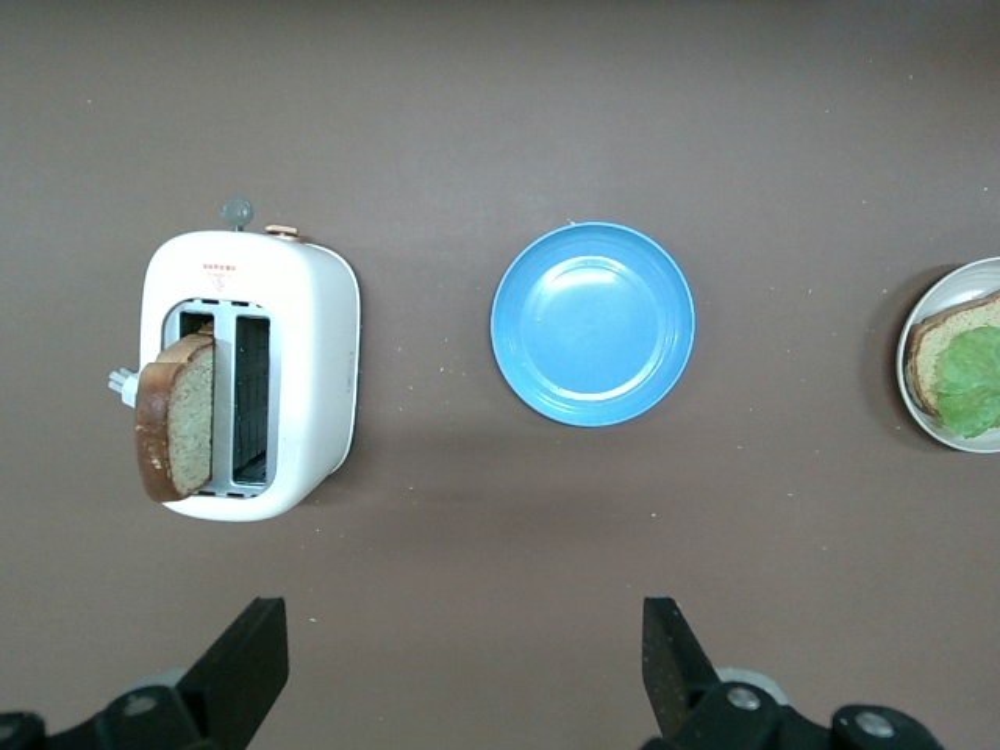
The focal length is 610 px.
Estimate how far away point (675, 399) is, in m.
0.625
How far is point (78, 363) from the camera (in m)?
0.604
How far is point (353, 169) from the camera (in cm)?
58.6
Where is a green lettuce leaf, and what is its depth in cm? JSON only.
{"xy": [971, 360], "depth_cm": 58.7}
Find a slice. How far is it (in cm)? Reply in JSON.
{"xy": [175, 383], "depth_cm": 39.0}
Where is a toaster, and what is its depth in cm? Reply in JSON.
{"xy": [275, 296], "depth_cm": 44.3}
